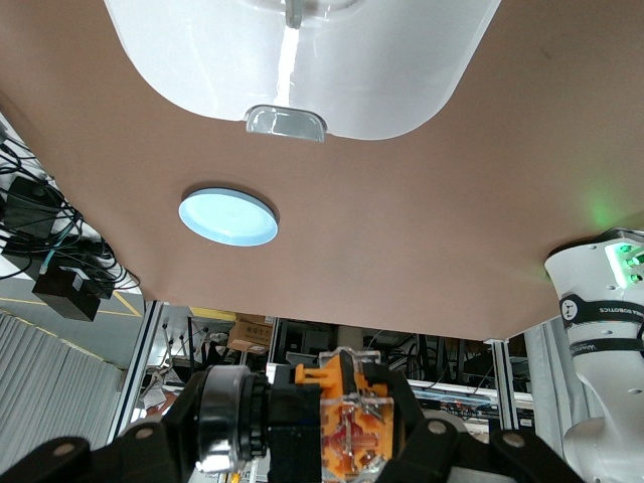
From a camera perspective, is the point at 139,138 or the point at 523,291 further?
the point at 523,291

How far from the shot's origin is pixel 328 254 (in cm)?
85.1

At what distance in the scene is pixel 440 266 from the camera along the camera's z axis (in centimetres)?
85.2

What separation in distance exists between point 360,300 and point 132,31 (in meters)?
0.90

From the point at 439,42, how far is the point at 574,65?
266mm

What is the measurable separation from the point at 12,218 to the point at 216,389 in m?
0.90

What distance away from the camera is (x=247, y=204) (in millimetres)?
694

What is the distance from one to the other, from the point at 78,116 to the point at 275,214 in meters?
0.34

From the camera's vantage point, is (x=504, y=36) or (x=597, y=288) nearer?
(x=504, y=36)

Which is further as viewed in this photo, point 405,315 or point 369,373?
point 405,315

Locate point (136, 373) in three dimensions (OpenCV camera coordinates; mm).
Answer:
(-573, 399, 1178)

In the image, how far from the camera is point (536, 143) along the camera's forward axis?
51.4cm

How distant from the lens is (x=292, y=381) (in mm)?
134

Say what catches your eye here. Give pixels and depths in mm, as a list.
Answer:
- switch (347, 433): 127 mm

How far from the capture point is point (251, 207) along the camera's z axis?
0.70 m

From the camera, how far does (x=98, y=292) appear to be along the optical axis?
1111 millimetres

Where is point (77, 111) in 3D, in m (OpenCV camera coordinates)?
(-0.341, -0.183, 0.535)

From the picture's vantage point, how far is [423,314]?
1.14 meters
